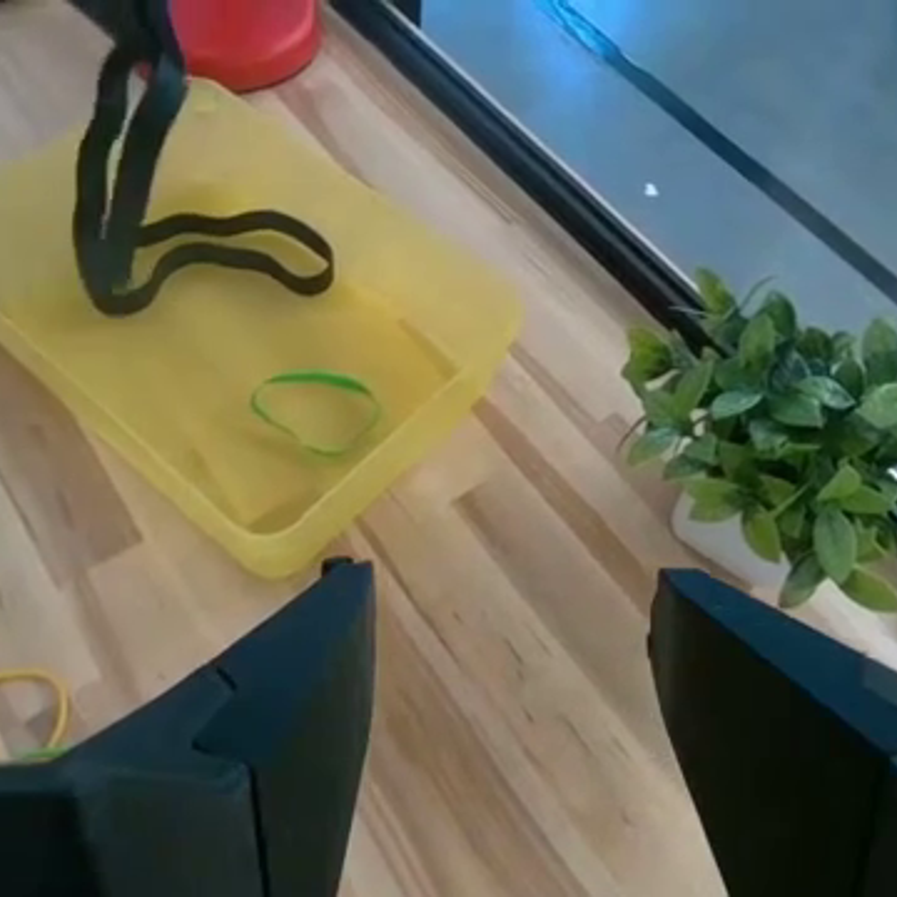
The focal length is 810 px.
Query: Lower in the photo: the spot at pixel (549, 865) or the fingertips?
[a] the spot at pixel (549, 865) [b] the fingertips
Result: a
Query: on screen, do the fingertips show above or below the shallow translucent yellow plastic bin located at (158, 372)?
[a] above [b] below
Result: b
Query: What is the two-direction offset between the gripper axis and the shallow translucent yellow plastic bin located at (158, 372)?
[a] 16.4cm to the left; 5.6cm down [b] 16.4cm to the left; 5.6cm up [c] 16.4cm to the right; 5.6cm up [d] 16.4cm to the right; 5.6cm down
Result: a
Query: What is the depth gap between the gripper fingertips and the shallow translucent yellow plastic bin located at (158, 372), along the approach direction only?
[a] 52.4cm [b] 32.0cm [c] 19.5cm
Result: b
